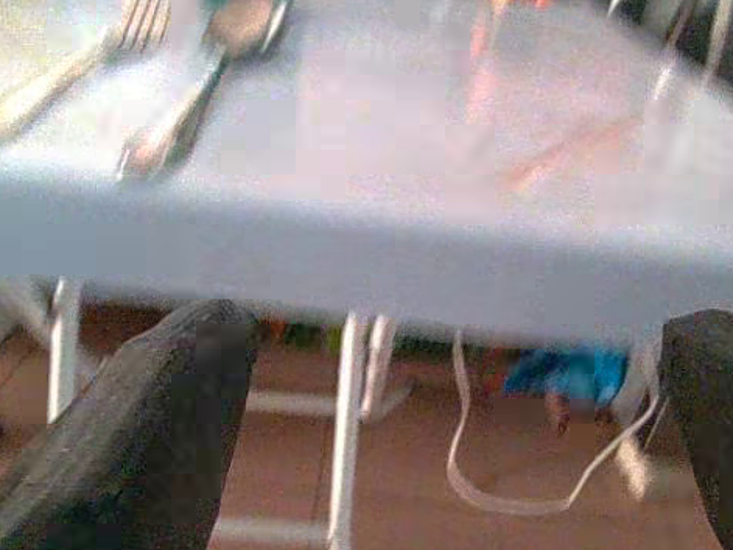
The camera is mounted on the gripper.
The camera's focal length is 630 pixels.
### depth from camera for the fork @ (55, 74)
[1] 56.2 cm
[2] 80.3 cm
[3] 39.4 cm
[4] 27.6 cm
[4] 27.6 cm

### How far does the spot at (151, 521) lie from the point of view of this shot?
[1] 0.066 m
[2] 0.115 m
[1] 0.066 m

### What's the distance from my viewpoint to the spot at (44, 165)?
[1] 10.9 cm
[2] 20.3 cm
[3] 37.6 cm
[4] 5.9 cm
[2] 20.3 cm

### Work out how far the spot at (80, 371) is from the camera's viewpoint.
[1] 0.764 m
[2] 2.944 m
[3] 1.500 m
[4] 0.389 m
[1] 0.764 m

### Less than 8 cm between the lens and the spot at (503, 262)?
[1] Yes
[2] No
[2] No

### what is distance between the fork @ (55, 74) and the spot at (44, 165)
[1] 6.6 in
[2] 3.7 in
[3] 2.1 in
[2] 3.7 in

